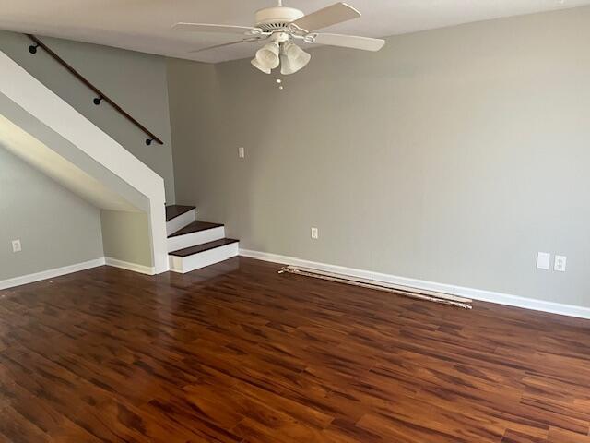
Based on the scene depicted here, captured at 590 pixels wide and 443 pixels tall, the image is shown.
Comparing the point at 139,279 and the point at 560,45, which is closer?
the point at 560,45

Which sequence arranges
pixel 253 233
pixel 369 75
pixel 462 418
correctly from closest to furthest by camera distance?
pixel 462 418, pixel 369 75, pixel 253 233

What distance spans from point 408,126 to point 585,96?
1.28 meters

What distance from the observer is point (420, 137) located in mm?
3752

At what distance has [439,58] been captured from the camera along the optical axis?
3562 mm

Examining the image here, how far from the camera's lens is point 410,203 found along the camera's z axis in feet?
12.8

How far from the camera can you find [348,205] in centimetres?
429

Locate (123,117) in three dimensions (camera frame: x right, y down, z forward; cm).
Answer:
(-193, -116, 491)

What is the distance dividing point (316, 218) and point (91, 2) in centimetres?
271

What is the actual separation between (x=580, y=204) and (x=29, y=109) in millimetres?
4083

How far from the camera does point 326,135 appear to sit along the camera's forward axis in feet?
14.1

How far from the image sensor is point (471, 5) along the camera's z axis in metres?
2.90

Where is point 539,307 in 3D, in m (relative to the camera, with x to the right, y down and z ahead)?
(1.90, 0.67, 3.41)

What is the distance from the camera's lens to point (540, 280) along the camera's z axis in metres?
3.38

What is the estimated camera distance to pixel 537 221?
333 centimetres

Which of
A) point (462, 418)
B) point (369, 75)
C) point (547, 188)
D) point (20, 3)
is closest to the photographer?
point (462, 418)

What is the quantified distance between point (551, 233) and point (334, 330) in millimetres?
1793

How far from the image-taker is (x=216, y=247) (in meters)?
4.92

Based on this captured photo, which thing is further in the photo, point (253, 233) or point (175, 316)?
point (253, 233)

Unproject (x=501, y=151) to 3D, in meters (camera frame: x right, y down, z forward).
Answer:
(1.60, -0.54, 3.40)

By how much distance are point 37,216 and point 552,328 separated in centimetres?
466

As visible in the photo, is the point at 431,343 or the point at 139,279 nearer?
the point at 431,343

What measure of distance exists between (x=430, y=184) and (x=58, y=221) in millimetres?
3720
